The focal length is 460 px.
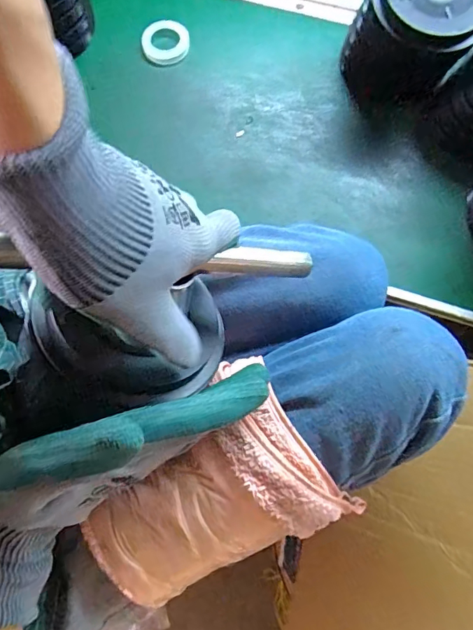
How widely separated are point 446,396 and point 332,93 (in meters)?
0.398

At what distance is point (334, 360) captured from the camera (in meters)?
0.328

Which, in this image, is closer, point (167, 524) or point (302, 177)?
point (167, 524)

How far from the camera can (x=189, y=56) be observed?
1.826 feet

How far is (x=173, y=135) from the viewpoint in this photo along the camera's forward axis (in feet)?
1.761

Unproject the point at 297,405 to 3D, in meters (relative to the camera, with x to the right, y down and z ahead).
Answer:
(0.041, 0.062, 0.320)

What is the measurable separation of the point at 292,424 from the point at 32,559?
0.173m

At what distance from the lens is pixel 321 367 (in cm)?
32.9

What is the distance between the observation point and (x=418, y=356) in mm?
317

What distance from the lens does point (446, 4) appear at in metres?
0.445

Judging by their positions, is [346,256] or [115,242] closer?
[115,242]

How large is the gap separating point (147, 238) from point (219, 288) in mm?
200

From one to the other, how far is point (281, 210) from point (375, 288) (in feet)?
0.611

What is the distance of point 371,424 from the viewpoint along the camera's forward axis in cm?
31.3

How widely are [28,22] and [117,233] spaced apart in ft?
0.239

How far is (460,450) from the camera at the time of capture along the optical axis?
1.504 feet

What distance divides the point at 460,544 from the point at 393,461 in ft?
0.562

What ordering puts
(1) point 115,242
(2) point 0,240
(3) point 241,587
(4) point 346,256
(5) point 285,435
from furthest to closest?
(3) point 241,587, (4) point 346,256, (5) point 285,435, (2) point 0,240, (1) point 115,242

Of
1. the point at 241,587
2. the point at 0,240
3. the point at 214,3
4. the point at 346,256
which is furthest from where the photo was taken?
the point at 241,587

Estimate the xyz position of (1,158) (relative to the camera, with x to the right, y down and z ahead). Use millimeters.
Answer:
(-68, -45, 127)

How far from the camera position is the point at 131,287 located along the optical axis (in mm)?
183

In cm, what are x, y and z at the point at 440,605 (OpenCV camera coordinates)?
(18.0, 25.7, 42.3)

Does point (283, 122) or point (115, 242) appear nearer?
point (115, 242)
